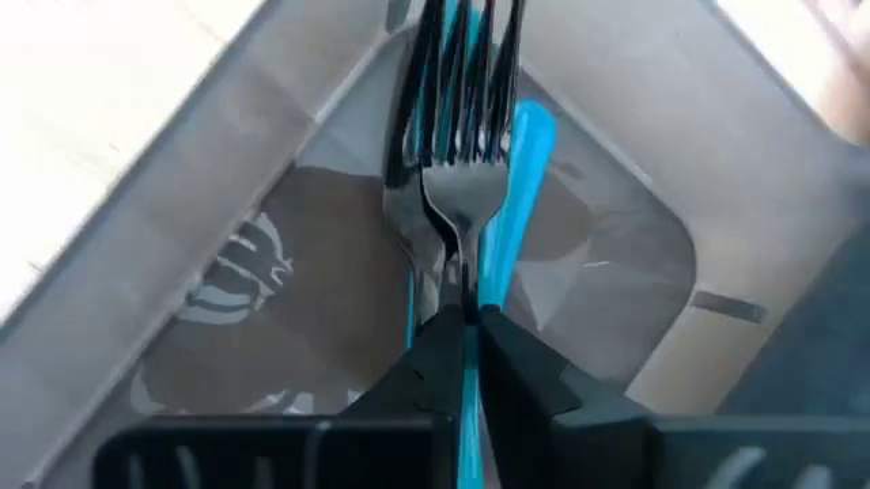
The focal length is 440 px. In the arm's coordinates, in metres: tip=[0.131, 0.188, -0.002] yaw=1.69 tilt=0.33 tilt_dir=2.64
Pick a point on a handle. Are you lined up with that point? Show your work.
Handle: at (465, 302)
Going straight down, the gripper lands at: (457, 307)
Error right in the picture ~ -0.003 m
Error up in the picture ~ 0.005 m
Picture right, in the arm's axes = (cos(yaw), sin(yaw)) = (cos(1.69), sin(1.69)) = (-0.119, 0.993)
Picture up, in the arm's axes = (-sin(yaw), cos(yaw)) = (-0.993, -0.119)
Move = error right * picture right + error up * picture up = -0.003 * (-0.119, 0.993) + 0.005 * (-0.993, -0.119) = (-0.005, -0.004) m
Target = tip + move = (0.131, 0.188) + (-0.005, -0.004) = (0.126, 0.184) m
Length of the move = sqrt((-0.005)**2 + (-0.004)**2) = 0.006 m
Lined up (within 0.02 m)? 0.006 < 0.02, so yes
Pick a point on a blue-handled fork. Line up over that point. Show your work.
Blue-handled fork: at (469, 163)
Going straight down, the gripper lands at: (457, 307)
Error right in the picture ~ -0.002 m
Error up in the picture ~ 0.039 m
Picture right, in the arm's axes = (cos(yaw), sin(yaw)) = (cos(1.69), sin(1.69)) = (-0.119, 0.993)
Picture up, in the arm's axes = (-sin(yaw), cos(yaw)) = (-0.993, -0.119)
Move = error right * picture right + error up * picture up = -0.002 * (-0.119, 0.993) + 0.039 * (-0.993, -0.119) = (-0.038, -0.007) m
Target = tip + move = (0.131, 0.188) + (-0.038, -0.007) = (0.093, 0.181) m
Length of the move = sqrt((-0.038)**2 + (-0.007)**2) = 0.039 m
Lined up to begin with (within 0.02 m)? 0.039 >= 0.02, so no
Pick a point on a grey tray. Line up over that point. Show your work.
Grey tray: at (273, 178)
Going straight down, the gripper lands at: (457, 307)
Error right in the picture ~ -0.049 m
Error up in the picture ~ 0.035 m
Picture right, in the arm's axes = (cos(yaw), sin(yaw)) = (cos(1.69), sin(1.69)) = (-0.119, 0.993)
Picture up, in the arm's axes = (-sin(yaw), cos(yaw)) = (-0.993, -0.119)
Move = error right * picture right + error up * picture up = -0.049 * (-0.119, 0.993) + 0.035 * (-0.993, -0.119) = (-0.029, -0.053) m
Target = tip + move = (0.131, 0.188) + (-0.029, -0.053) = (0.102, 0.135) m
Length of the move = sqrt((-0.029)**2 + (-0.053)**2) = 0.060 m
Lined up to begin with (within 0.02 m)? 0.060 >= 0.02, so no
